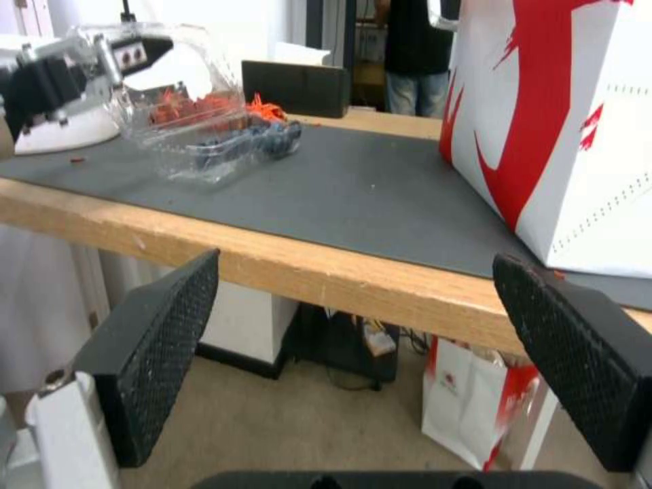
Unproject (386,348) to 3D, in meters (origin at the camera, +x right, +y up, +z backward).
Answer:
(0.222, -0.286, -1.226)

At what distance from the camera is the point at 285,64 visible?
2.315ft

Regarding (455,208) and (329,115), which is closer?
(455,208)

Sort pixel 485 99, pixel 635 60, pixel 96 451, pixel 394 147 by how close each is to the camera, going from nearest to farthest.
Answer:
1. pixel 96 451
2. pixel 635 60
3. pixel 485 99
4. pixel 394 147

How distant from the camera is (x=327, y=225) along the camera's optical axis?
0.292 metres

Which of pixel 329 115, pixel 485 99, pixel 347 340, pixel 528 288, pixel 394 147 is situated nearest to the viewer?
pixel 528 288

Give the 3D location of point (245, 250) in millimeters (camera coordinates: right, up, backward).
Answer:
(-62, -3, -254)

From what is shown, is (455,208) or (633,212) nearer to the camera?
(633,212)

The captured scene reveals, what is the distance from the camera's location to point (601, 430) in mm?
75

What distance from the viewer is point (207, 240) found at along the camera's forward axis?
0.873 ft

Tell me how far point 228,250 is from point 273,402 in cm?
98.2

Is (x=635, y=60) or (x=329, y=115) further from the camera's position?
(x=329, y=115)

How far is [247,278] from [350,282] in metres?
0.083

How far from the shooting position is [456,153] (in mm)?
406

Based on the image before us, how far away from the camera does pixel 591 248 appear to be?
23.8cm

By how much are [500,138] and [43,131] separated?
1.686ft

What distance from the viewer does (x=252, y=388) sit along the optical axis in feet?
3.869

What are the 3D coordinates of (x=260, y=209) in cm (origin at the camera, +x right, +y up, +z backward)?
(-6.3, 2.6, -31.4)

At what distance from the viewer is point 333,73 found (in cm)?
68.5

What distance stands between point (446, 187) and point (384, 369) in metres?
0.890

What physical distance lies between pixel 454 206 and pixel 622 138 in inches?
5.60

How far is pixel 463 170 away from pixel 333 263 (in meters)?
0.232

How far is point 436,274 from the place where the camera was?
0.778 ft
